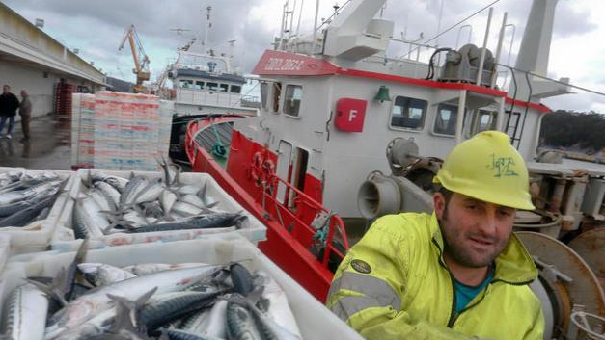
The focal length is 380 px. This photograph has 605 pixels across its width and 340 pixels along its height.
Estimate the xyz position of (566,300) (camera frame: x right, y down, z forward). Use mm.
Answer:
(2299, 1147, 3369)

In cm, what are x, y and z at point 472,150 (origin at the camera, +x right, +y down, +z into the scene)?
(76, -8, 176)

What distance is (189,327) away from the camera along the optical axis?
1704 millimetres

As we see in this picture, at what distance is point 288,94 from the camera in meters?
7.57

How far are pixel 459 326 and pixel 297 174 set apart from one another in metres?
5.33

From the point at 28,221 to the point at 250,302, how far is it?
7.03 feet

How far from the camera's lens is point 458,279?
6.09ft

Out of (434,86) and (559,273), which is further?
(434,86)

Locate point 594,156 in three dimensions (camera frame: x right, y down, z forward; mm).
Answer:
(22189, -980, 29919)

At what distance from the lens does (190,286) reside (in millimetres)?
2009

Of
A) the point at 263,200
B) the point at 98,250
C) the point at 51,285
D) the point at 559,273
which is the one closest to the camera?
the point at 51,285

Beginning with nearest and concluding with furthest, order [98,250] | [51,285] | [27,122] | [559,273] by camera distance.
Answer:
[51,285] → [98,250] → [559,273] → [27,122]

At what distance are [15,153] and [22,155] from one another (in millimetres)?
349

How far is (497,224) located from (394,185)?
2.81m

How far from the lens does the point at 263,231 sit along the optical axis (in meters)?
2.91

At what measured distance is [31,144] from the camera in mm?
13330

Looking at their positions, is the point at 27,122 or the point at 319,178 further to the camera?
the point at 27,122

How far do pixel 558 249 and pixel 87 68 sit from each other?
40.6 m

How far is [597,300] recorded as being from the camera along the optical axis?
329cm

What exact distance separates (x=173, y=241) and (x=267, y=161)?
3.61m

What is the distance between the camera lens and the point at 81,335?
1.44 meters

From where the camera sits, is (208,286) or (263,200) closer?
(208,286)

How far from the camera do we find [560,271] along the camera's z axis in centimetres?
353
